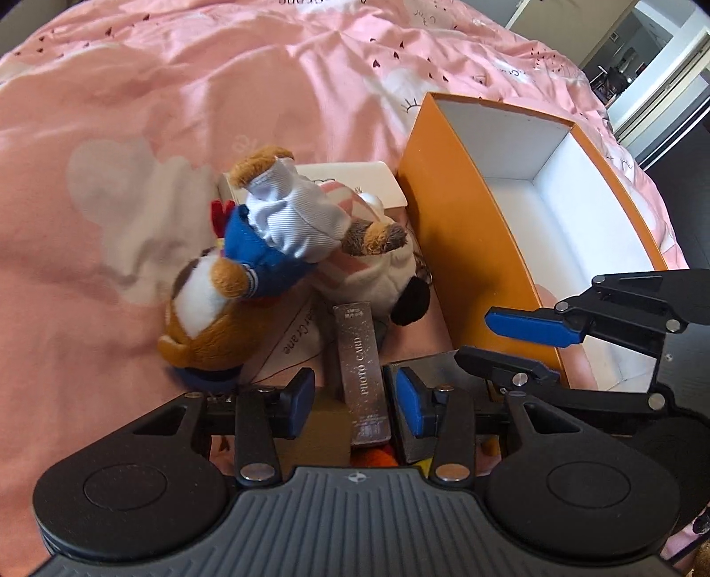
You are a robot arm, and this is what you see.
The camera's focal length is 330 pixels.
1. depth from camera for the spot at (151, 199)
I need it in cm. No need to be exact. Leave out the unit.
17
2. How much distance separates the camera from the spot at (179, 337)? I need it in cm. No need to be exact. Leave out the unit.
14
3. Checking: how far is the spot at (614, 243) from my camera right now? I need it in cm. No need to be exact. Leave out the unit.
29
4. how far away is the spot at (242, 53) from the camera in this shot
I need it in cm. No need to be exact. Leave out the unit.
28
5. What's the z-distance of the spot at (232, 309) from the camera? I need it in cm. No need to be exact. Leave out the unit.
14
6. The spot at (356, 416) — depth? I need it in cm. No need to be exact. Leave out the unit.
18
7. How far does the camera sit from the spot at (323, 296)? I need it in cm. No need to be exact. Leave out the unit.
22
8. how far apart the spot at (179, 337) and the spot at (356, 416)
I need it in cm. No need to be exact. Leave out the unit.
10
